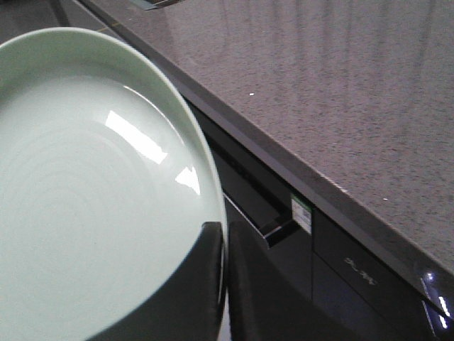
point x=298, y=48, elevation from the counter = 0.0 inches
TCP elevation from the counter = 7.9 inches
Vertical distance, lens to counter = 11.9 inches
